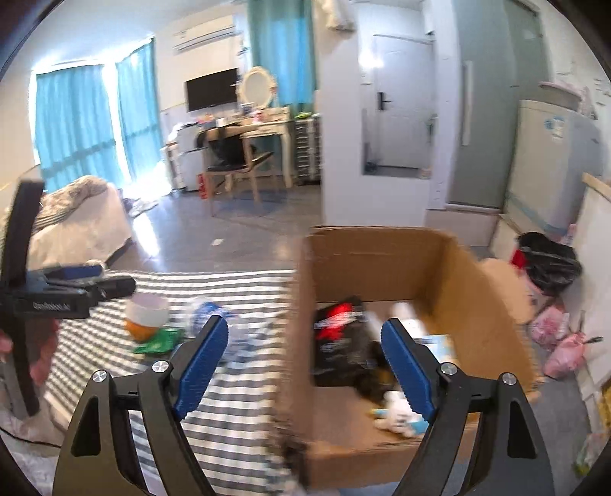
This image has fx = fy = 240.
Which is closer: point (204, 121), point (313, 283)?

I'd say point (313, 283).

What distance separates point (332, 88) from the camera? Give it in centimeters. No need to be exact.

90 centimetres or so.

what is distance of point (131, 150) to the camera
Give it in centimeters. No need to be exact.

Point (131, 150) sits about 263 centimetres away.

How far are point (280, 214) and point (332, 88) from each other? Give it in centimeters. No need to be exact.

roughly 108 centimetres

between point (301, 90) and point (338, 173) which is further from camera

Probably point (301, 90).

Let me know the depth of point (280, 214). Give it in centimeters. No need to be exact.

About 181 centimetres from the camera.

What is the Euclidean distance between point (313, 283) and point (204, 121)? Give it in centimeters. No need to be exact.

Best guess: 273 centimetres.

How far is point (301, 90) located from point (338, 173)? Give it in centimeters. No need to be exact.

167 centimetres

